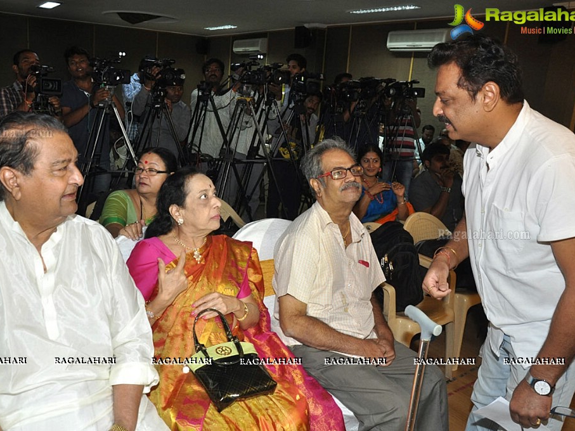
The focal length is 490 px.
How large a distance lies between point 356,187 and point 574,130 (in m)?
4.47

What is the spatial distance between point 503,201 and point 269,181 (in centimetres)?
378

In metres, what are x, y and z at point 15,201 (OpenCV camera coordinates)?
(-0.69, -0.03, 1.22)

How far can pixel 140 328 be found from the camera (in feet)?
4.58

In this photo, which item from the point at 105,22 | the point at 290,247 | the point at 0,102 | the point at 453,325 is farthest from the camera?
the point at 105,22

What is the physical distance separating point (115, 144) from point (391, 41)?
172 inches

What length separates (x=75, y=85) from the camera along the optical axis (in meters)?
3.73

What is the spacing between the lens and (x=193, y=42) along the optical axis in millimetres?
9905

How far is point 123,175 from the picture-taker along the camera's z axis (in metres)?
3.80

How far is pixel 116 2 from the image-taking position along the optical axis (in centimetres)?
644

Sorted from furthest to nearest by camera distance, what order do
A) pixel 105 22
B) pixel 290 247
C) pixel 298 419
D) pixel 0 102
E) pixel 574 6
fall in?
pixel 105 22 > pixel 574 6 > pixel 0 102 > pixel 290 247 > pixel 298 419

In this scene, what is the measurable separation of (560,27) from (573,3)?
0.34 m

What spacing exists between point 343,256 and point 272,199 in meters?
3.22

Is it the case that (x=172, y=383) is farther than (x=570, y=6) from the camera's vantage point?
No

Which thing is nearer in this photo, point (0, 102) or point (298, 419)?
point (298, 419)

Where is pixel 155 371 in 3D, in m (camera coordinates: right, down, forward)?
(-0.38, 0.45, 1.39)

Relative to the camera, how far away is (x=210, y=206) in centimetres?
177

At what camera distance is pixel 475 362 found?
2.93 metres

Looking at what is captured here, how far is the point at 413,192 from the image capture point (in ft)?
12.7

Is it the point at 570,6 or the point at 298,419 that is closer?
the point at 298,419

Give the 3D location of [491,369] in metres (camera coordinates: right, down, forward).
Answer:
(0.60, 0.45, 1.46)

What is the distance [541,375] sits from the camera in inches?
45.0

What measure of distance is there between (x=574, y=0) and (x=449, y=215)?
270 cm
